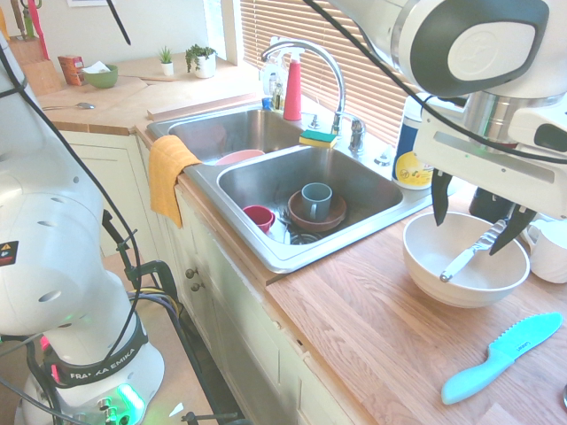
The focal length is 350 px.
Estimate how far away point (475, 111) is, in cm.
37.0
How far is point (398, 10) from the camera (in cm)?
33.1
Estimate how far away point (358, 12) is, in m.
0.380
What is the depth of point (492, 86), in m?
0.317
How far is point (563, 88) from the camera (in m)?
0.330
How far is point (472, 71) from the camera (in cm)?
29.7
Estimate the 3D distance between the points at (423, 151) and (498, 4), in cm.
22.0
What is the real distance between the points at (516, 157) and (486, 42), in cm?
15.3
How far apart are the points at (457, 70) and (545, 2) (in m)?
0.081
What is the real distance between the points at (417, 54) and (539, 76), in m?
0.122
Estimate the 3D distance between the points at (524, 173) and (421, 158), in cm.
13.0
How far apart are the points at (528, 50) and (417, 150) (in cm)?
19.9
